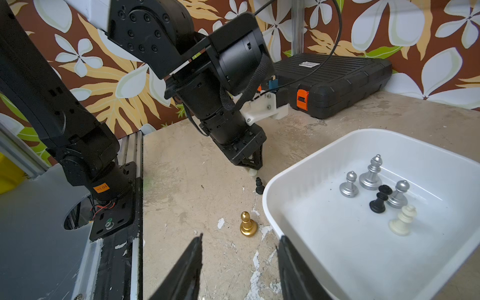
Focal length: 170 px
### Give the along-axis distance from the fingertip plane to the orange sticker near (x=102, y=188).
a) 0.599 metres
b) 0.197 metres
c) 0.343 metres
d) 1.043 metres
b

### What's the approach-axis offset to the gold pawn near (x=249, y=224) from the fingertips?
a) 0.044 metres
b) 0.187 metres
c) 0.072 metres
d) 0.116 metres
d

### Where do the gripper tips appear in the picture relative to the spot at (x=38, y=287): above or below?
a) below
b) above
b

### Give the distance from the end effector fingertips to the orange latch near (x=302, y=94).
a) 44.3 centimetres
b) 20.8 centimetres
a

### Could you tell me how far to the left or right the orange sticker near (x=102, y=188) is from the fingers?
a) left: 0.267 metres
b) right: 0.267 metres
a

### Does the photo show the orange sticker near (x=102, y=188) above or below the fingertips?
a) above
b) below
a

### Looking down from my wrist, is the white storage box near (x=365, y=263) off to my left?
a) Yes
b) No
b

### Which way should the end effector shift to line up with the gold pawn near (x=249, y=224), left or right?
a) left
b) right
b

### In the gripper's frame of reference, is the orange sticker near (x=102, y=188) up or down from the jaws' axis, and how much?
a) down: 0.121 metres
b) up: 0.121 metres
a

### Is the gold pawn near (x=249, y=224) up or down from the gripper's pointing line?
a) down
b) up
a

